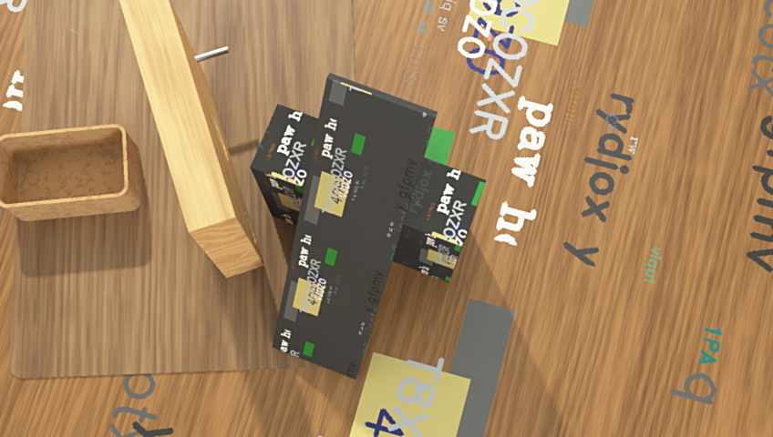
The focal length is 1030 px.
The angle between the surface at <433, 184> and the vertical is 90 degrees.
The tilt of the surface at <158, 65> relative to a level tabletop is 0 degrees.
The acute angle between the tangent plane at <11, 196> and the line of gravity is 0 degrees.
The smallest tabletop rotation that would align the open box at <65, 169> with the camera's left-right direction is 6 degrees.
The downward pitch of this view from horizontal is 76 degrees.
